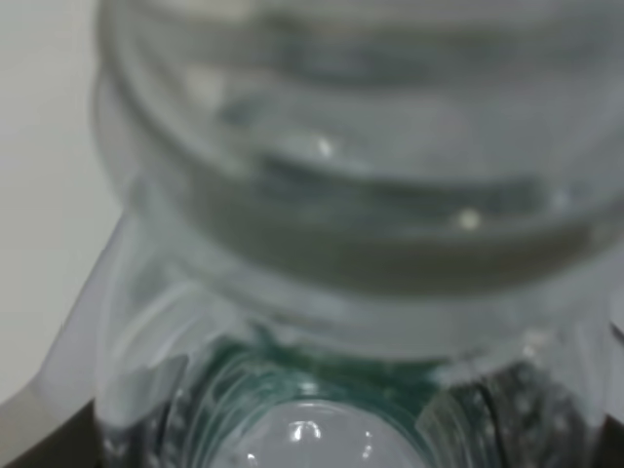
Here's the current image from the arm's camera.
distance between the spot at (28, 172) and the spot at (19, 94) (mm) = 48
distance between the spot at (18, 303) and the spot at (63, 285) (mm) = 33
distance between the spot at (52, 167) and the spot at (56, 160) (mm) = 4
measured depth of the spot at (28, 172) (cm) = 25
